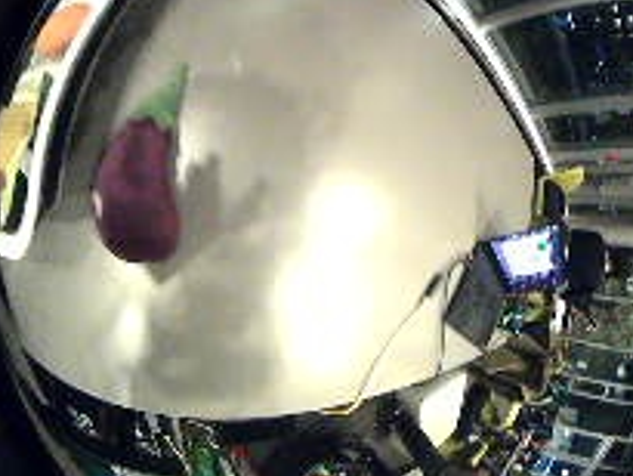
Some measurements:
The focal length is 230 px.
### Assess if the point at <328, 418> is at a larger distance from the camera than the point at <319, 137>.
Yes

### From the point at <319, 137>, how far is the point at <477, 38>?
184.6 cm

### Depth estimate for the point at <477, 38>, please.
105.1 cm

### Estimate how far from the lens the point at <501, 292> is.
63.3 cm

### How far off is the point at <526, 341> from whoever took this picture?
101.1 cm

### Say the depth of the point at <541, 248>.
43.3 cm

### Let me know the depth of the point at <353, 326>.
38.9 cm

